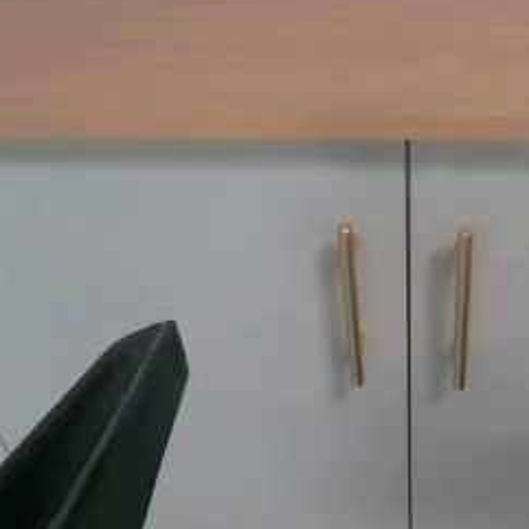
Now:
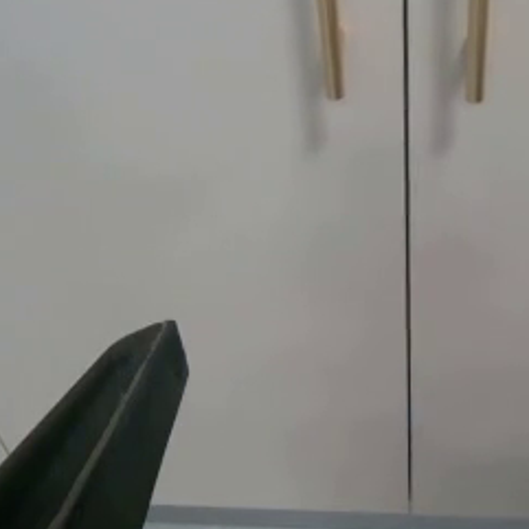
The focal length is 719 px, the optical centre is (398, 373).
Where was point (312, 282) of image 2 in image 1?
[335, 473]
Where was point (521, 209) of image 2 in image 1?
[496, 435]
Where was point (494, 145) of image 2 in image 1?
[475, 398]
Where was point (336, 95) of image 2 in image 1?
[358, 380]
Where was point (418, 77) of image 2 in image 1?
[418, 360]
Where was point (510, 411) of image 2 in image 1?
out of view
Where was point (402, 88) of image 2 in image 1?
[406, 365]
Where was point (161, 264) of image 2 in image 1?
[218, 460]
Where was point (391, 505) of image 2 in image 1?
out of view
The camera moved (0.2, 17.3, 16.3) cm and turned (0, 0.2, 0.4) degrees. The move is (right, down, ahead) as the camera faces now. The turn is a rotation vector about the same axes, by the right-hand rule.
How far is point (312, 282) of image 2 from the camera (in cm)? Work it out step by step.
Same point in image 1: (335, 473)
Lens distortion: small
Corrected for the turn = (335, 473) rotated by (0, -0.2, -0.4) degrees = (333, 473)
Disparity in y = 473 - 282 = 191 px
Pixels from centre = 473 - 373 = 100 px
Depth = (focal length × move down - pixels from centre × move ahead) / disparity = (719 × 17.3 - 100 × 16.3) / 191 = (12438.7 - 1630) / 191 = 10808.7 / 191 = 56.6 cm
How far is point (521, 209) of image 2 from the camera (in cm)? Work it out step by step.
Same point in image 1: (496, 435)
Lens distortion: small
Corrected for the turn = (496, 435) rotated by (0, -0.2, -0.4) degrees = (494, 434)
Disparity in y = 434 - 209 = 225 px
Pixels from centre = 434 - 373 = 61 px
Depth = (focal length × move down - pixels from centre × move ahead) / disparity = (719 × 17.3 - 61 × 16.3) / 225 = (12438.7 - 994.3) / 225 = 11444.4 / 225 = 50.9 cm
